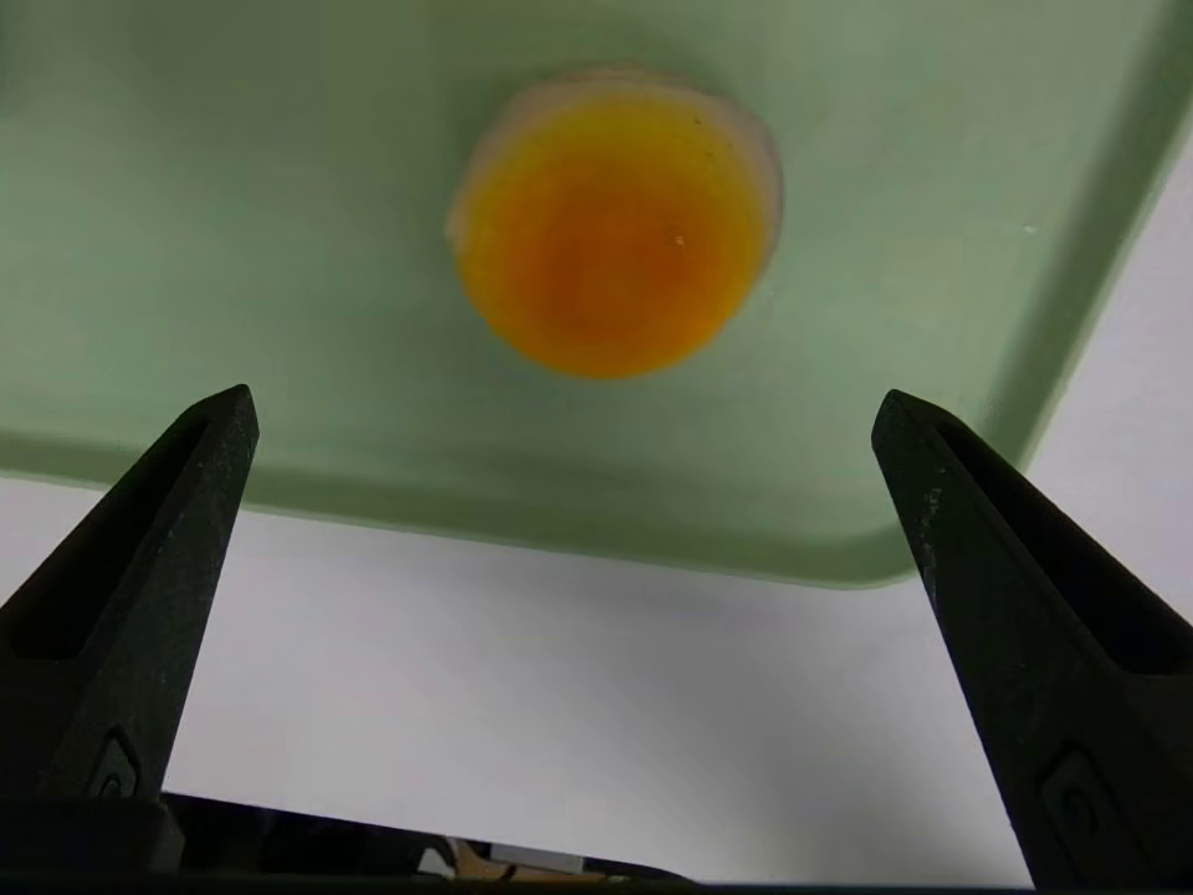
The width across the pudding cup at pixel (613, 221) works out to 5.5 centimetres.
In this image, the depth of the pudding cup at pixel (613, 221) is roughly 13.9 centimetres.
